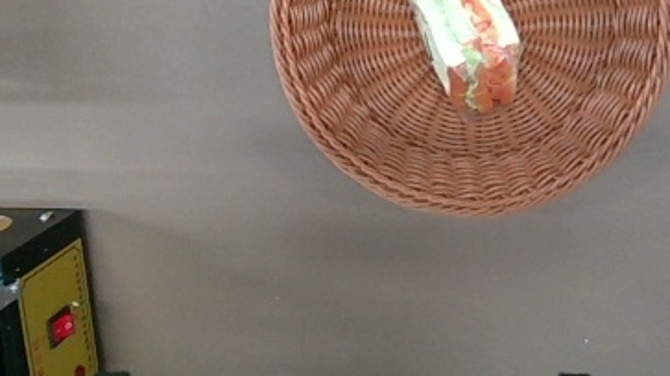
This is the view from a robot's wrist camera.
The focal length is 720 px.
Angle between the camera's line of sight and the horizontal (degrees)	70°
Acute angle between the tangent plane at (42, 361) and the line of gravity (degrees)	0°
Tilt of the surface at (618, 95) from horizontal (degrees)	59°
